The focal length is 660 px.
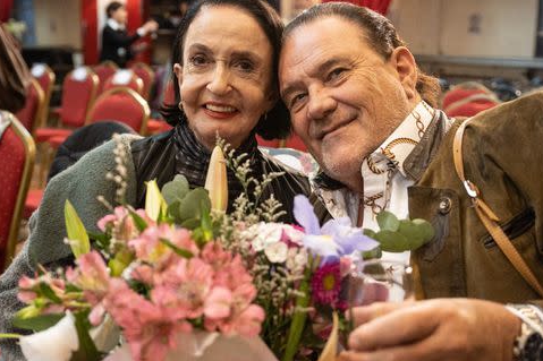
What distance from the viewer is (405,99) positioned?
1287 mm

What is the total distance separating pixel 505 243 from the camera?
0.99m

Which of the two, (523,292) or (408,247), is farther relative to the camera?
(523,292)

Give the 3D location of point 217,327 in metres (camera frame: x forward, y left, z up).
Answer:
(0.63, 0.05, -0.14)

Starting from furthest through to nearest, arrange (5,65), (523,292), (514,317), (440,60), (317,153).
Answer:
(440,60) → (5,65) → (317,153) → (523,292) → (514,317)

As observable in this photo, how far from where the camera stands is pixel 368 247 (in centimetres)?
68

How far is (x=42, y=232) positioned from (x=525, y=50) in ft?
35.8

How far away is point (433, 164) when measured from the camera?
112 centimetres

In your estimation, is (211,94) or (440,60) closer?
(211,94)

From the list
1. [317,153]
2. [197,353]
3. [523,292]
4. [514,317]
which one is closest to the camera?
[197,353]

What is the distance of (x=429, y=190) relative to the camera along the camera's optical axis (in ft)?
3.52

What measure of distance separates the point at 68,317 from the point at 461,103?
3.56m

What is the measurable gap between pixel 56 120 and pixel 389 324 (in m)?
9.56

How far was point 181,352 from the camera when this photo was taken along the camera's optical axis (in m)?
0.64

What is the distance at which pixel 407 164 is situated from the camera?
1.18 metres

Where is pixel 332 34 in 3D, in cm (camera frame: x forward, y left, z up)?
(125, -12, 28)

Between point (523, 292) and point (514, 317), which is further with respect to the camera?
point (523, 292)

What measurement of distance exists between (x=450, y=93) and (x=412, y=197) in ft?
14.2

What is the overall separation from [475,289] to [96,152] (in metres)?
0.82

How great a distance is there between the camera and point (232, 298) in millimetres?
624

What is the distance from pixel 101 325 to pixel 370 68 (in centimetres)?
75

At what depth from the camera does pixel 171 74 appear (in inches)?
65.1

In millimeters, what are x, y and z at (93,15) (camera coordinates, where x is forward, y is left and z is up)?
(12995, 3478, 3237)
